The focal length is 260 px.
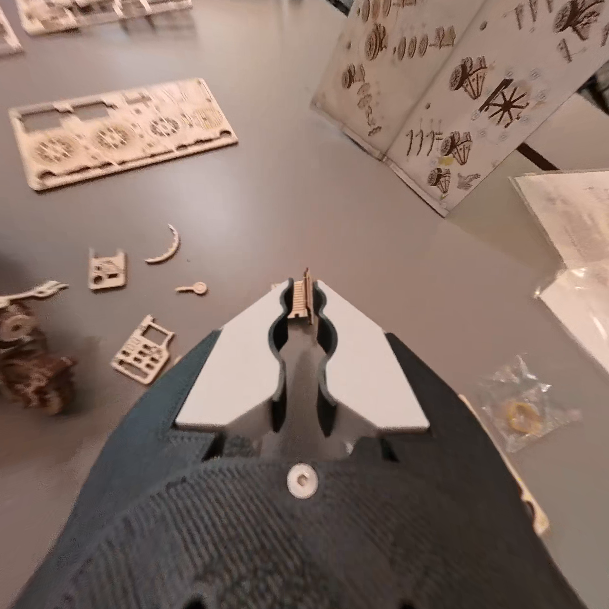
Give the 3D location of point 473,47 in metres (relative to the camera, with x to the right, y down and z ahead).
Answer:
(0.123, -0.188, 0.187)

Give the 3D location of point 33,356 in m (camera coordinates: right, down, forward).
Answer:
(-0.142, 0.027, 0.134)

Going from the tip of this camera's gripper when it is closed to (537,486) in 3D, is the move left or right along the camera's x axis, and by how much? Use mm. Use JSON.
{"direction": "right", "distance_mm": 156}

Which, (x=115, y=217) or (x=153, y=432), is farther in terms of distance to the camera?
(x=115, y=217)

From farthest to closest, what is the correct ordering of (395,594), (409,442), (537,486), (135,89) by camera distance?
1. (135,89)
2. (537,486)
3. (409,442)
4. (395,594)

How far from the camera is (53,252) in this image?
0.182 m

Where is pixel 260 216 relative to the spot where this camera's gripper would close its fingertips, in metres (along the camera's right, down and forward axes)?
(-0.037, -0.060, 0.063)

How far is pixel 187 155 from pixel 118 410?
21.0 centimetres

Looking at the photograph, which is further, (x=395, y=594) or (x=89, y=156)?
(x=89, y=156)

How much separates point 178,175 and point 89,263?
0.328 ft

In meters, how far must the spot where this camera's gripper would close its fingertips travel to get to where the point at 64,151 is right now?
0.234

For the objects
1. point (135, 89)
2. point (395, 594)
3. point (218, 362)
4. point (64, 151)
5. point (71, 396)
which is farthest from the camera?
point (135, 89)

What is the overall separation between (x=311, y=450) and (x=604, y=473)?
20.9 cm

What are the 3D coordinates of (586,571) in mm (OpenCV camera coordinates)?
(174, 165, 158)

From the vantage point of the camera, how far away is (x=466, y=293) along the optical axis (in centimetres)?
21.5

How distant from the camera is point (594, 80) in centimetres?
155.4

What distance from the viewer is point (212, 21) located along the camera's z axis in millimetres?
298

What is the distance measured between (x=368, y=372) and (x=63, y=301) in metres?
0.205

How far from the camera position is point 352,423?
69 mm

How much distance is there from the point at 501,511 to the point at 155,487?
0.219ft

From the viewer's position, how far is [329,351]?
0.337ft

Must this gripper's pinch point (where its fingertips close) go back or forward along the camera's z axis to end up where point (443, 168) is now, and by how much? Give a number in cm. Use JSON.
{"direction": "forward", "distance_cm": 7.3}

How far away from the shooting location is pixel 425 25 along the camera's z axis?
7.51 inches

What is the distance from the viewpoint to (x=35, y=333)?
136 mm

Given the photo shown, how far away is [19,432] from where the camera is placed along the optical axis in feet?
0.475

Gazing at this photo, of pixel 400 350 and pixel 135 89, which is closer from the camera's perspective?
pixel 400 350

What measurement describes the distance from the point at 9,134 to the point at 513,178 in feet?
1.537
